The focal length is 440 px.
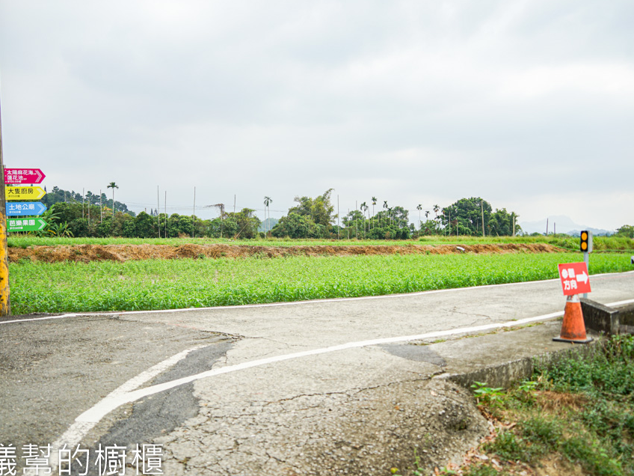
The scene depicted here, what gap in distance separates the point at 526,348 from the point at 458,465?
7.93ft

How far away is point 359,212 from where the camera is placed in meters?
66.8

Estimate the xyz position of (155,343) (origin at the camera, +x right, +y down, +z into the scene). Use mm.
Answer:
(-1930, 1253, 5320)

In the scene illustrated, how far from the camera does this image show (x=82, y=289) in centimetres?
955

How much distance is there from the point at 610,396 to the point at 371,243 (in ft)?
107

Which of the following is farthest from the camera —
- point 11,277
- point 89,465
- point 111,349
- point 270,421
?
point 11,277

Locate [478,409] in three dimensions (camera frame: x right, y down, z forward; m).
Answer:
(1.37, 1.46, 3.79)

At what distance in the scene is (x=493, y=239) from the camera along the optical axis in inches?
1831

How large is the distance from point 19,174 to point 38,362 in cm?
500

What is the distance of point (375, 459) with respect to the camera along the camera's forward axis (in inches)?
111

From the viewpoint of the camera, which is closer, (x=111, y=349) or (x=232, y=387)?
(x=232, y=387)

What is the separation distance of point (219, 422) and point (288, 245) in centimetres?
2541

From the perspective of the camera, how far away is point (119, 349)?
501 cm

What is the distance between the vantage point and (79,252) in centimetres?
2017

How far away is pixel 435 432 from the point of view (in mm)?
3239

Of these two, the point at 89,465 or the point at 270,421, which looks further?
the point at 270,421

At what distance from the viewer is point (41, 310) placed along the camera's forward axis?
804 cm

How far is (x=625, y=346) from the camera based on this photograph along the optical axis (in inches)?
209

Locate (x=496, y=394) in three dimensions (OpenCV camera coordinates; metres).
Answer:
(1.64, 1.42, 4.05)

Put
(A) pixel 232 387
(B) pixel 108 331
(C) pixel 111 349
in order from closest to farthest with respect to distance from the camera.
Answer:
(A) pixel 232 387 < (C) pixel 111 349 < (B) pixel 108 331

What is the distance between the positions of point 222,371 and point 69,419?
132 cm

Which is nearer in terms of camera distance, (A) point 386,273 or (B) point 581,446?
(B) point 581,446

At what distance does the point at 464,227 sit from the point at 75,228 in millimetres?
54325
